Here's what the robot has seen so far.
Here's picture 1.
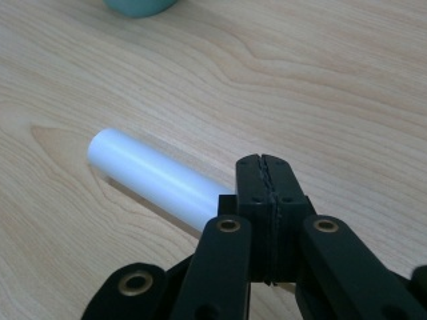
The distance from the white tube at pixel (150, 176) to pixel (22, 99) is 13.5 centimeters.
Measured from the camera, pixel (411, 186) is 14.1 centimeters away.
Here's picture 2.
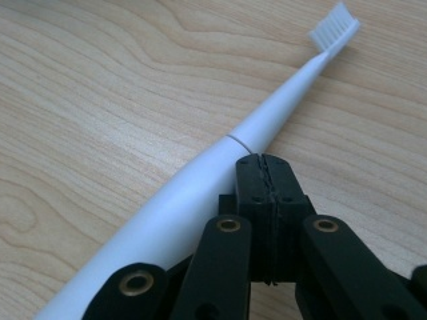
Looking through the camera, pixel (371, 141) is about 11.7 centimeters away.
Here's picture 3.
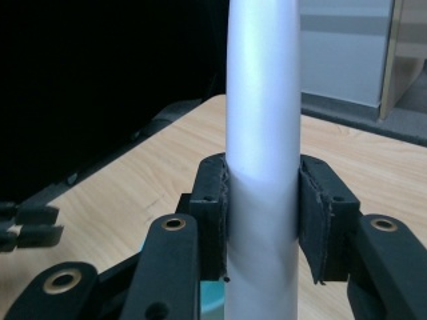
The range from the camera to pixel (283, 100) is 8.7 centimeters.
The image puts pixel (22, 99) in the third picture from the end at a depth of 21.8 centimeters.
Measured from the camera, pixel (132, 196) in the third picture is 42.8 centimeters away.
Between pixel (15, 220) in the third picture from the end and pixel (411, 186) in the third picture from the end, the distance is 21.9 centimeters.
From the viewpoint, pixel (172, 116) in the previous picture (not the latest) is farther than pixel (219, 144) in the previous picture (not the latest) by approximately 3.7 centimeters.
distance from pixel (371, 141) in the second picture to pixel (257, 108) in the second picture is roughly 5.1 centimeters
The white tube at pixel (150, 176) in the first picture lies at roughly 15.1 centimeters from the camera.
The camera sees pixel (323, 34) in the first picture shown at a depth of 19.6 centimeters.
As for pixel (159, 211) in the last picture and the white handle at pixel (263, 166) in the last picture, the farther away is pixel (159, 211) in the last picture.
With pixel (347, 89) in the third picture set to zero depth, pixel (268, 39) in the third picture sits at -128.3 centimeters.
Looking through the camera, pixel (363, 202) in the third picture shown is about 32.2 centimeters away.
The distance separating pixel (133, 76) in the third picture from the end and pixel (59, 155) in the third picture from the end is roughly 7.2 centimeters.
